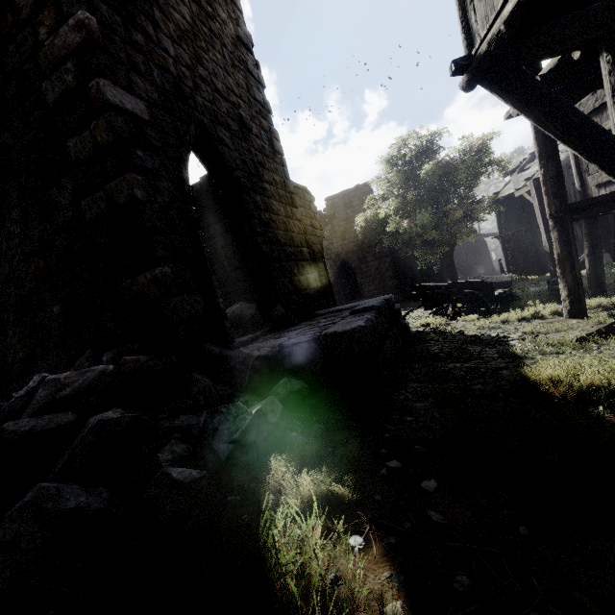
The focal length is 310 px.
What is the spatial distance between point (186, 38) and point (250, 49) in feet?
12.0

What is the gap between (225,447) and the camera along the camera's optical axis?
2365 mm

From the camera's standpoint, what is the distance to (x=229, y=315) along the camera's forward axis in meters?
6.58

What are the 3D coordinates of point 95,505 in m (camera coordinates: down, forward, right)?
(1.21, 1.88, -1.30)

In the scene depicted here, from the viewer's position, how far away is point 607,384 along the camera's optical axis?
2982 millimetres

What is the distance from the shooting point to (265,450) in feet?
8.75

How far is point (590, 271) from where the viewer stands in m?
9.71

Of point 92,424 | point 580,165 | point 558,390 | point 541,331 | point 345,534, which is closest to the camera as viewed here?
point 345,534

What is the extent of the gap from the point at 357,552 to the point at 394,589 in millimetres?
240

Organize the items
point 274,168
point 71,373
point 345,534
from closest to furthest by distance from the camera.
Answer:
point 345,534 → point 71,373 → point 274,168

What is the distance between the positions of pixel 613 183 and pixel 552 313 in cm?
400

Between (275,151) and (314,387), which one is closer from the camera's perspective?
(314,387)

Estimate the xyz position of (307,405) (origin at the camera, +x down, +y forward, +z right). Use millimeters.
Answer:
(1235, 3855, 6)

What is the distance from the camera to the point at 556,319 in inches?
308

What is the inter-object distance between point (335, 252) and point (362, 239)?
8.57 ft

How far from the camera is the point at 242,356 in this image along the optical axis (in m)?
3.92

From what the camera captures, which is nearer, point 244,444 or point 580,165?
point 244,444

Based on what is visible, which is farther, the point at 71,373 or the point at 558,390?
the point at 558,390

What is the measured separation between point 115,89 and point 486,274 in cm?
4088

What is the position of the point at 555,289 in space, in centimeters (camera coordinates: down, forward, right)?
(-62, 1080, 872)

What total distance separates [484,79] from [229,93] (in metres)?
5.32

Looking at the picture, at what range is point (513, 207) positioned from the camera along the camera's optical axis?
923 inches

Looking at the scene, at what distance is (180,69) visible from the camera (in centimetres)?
561
